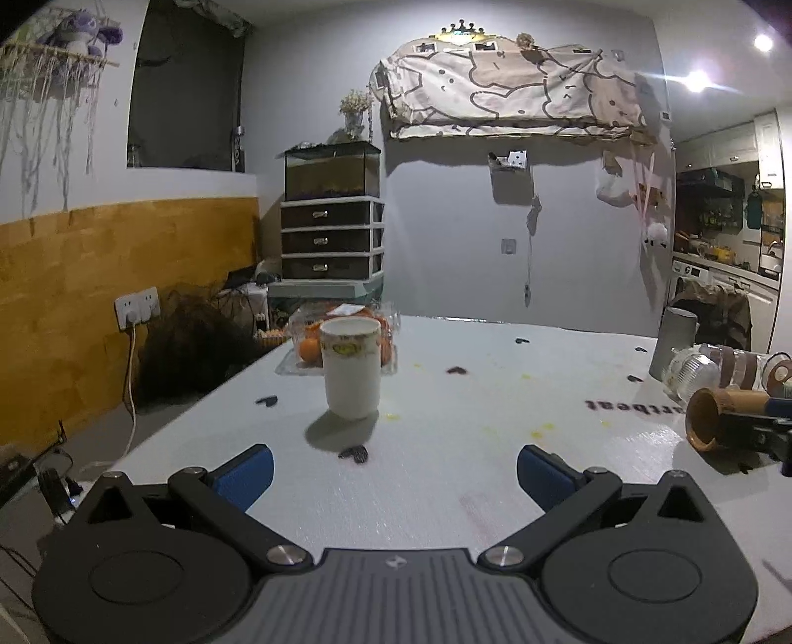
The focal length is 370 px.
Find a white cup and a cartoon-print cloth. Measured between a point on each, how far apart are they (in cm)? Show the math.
White cup: at (350, 341), depth ≈ 36.0 cm
Cartoon-print cloth: at (570, 90), depth ≈ 94.7 cm
Offset in the image plane ≈ 116.5 cm
Depth offset = 94.7 - 36.0 = 58.7 cm
Distance = √(offset in the image plane² + depth offset²) = √(116.5² + 58.7²) = 130.5 cm
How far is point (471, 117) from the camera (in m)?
1.071
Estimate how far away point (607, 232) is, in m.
1.134
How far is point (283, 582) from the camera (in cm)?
5.2
